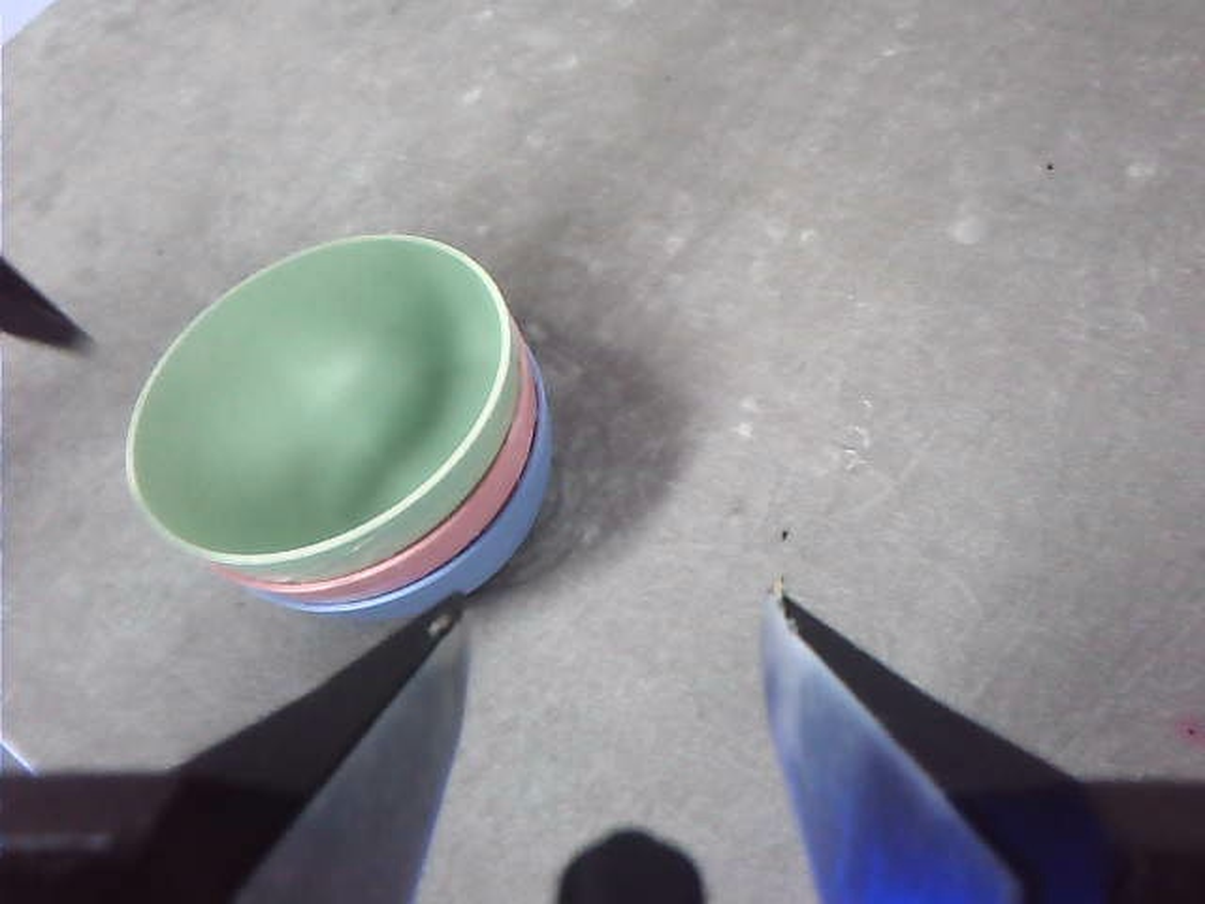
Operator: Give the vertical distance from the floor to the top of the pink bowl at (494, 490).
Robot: ~8.9 centimetres.
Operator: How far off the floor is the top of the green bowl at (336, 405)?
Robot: ~11.4 centimetres.
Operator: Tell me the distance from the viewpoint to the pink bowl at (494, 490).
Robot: ~31.3 centimetres.
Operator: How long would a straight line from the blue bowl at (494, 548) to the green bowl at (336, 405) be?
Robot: ~12.4 centimetres.
